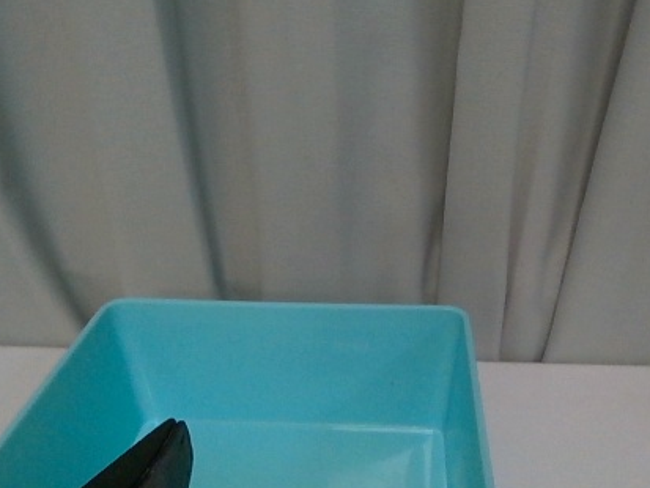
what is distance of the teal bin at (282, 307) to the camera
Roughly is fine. 41 centimetres
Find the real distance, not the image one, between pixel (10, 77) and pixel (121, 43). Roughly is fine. 9 centimetres
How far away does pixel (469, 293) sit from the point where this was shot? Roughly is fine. 47 centimetres
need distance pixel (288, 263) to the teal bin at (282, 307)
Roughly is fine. 7 centimetres
